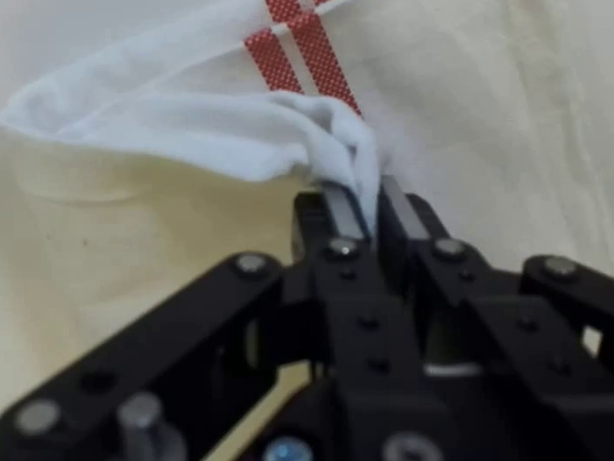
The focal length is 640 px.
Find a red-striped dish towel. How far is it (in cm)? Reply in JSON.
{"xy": [409, 27], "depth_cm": 21.0}
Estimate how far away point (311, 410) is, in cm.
9.0
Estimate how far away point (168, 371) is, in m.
0.092
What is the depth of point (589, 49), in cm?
22.9
